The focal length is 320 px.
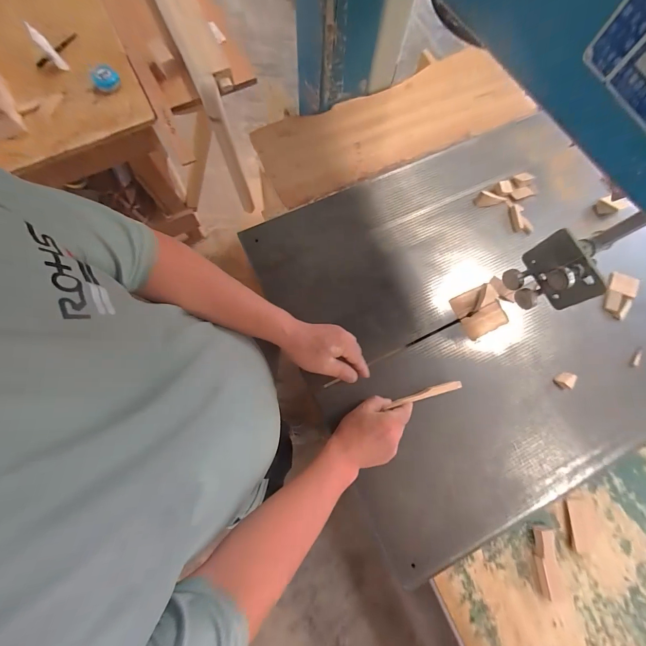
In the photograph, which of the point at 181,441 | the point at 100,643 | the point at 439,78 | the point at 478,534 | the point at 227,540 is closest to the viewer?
the point at 100,643

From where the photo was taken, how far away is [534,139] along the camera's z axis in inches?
26.10

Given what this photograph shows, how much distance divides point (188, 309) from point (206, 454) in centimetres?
20.0

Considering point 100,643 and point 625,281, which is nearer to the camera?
point 100,643

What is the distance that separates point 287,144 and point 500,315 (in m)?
0.53

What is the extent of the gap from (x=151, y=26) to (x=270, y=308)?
2.863ft

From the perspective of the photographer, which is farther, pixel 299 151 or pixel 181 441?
pixel 299 151

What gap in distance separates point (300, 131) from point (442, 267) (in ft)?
1.30

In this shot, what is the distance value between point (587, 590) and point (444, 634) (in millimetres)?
858

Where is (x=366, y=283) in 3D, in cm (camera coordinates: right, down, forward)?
(8.0, -7.3, 58.6)

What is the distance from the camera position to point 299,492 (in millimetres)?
418

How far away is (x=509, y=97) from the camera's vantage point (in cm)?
71.1

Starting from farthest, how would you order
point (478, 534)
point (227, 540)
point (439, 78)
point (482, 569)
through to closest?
point (439, 78) > point (482, 569) > point (478, 534) > point (227, 540)

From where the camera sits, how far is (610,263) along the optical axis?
63.2 cm

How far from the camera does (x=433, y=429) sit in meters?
0.55

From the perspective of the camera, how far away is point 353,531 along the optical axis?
122.7 cm

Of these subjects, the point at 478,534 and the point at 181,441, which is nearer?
the point at 181,441

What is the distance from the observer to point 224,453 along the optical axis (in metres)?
0.32

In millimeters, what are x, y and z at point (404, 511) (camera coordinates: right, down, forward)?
(131, 302, 510)

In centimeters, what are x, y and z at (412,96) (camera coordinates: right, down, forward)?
(19.5, -49.1, 68.8)

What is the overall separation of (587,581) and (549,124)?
2.942 feet

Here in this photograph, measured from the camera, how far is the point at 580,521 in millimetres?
614

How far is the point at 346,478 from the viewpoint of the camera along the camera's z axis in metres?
0.44
